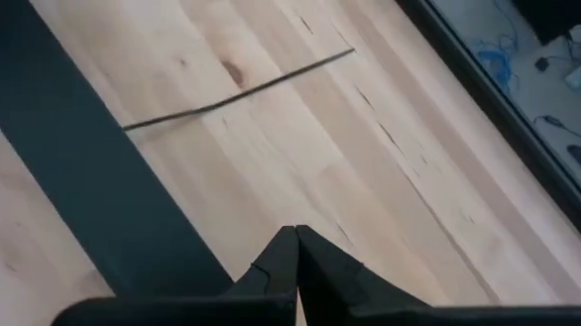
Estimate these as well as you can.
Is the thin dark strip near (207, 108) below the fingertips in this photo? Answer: no
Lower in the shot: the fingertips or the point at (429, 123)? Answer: the fingertips
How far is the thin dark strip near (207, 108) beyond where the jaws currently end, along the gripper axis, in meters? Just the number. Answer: 0.128
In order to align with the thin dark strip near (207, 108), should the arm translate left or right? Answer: left
